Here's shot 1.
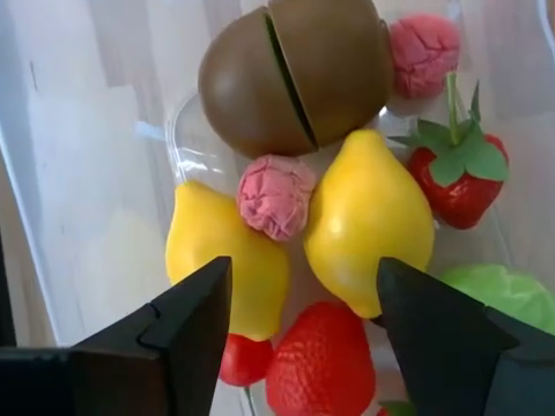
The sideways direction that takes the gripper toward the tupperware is left.
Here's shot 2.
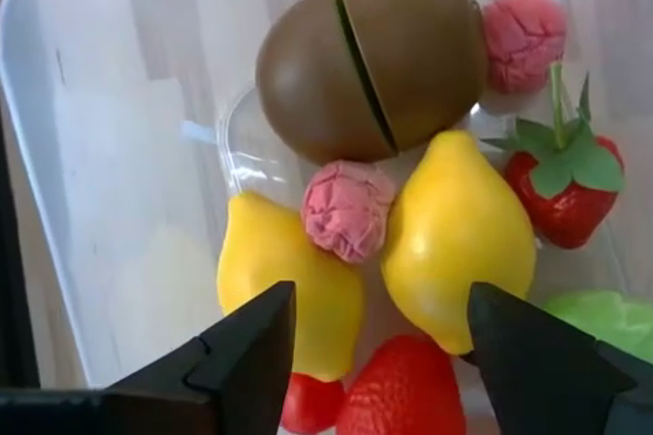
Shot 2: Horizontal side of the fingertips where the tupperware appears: left
